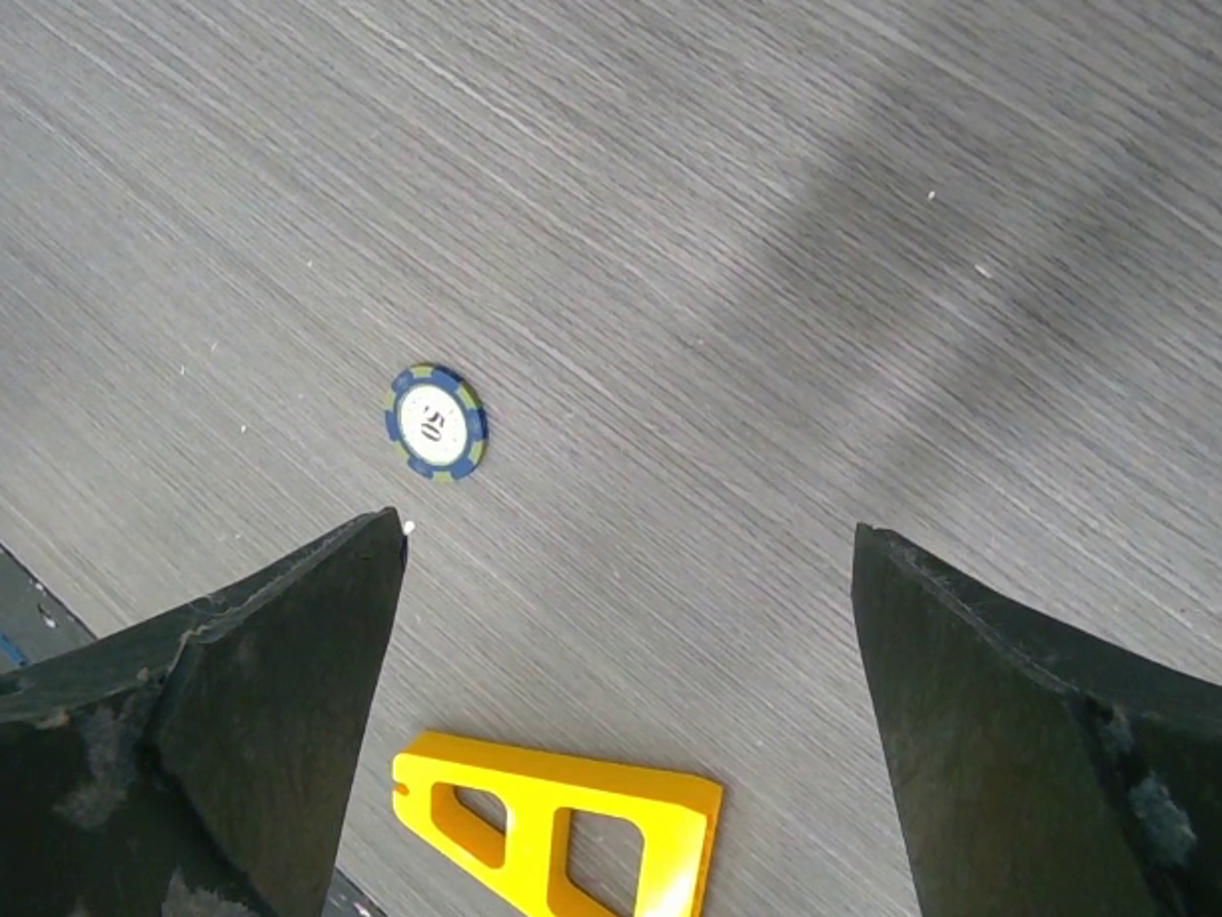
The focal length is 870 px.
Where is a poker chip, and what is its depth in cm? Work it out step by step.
Pixel: (438, 418)
Edges: (436, 366), (436, 478)
Span in pixels = 478 - 366 = 112 px
True span: about 3.9 cm
Depth = focal length * true span / span in pixels = 870 * 3.9 / 112 = 30.3 cm
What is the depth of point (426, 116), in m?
0.255
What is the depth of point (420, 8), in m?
0.245
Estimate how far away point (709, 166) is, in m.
0.225
